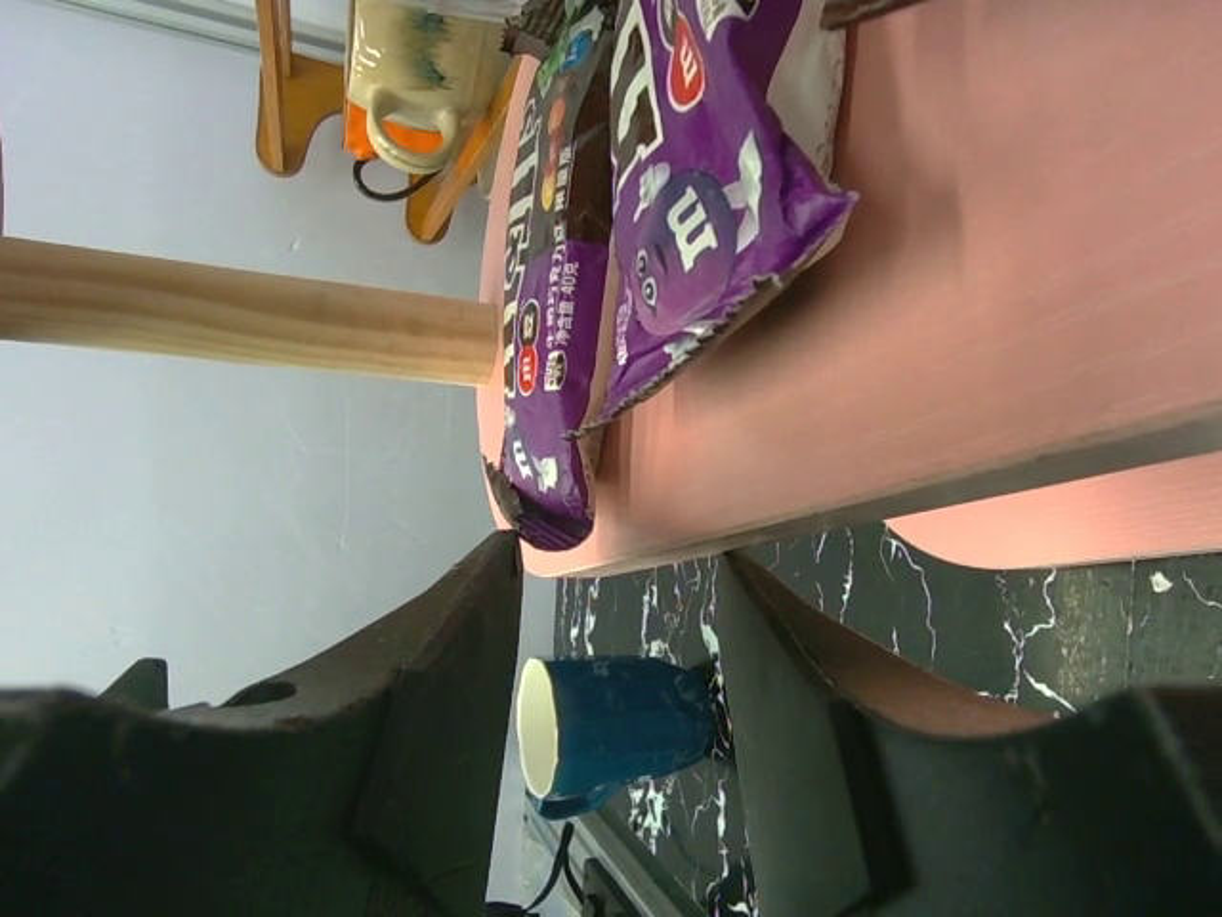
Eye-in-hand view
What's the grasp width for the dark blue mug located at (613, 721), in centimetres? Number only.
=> 7.8
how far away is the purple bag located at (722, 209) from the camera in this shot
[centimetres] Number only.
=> 9.3
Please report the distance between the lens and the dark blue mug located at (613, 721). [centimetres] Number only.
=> 44.1
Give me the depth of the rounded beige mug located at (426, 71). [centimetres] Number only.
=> 42.0
